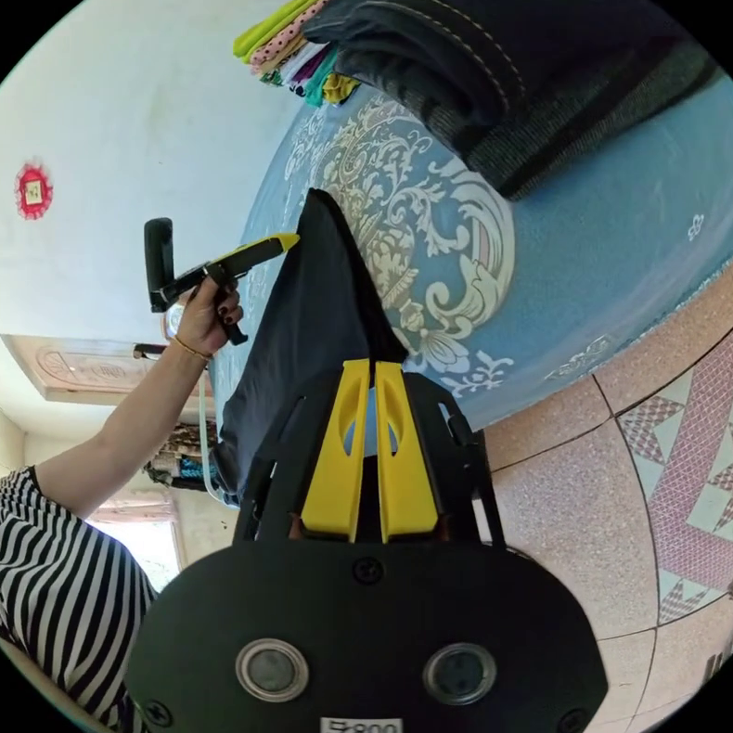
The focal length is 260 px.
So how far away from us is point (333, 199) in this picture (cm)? approximately 34.1 cm
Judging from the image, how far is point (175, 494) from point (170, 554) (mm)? approximately 806 mm
